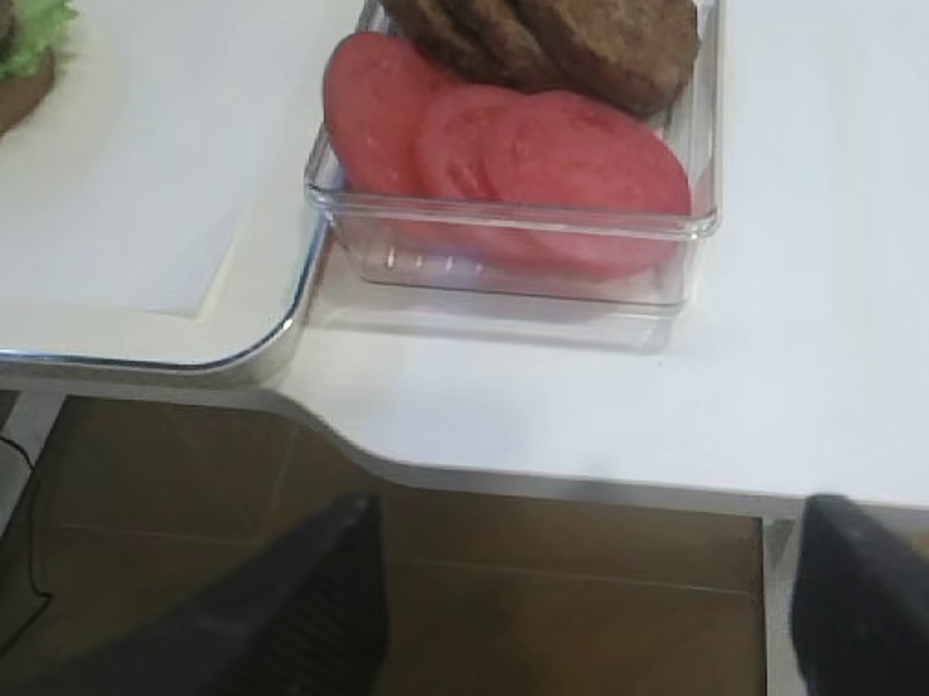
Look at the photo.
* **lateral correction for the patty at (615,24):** Right.
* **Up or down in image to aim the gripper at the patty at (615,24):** Up.
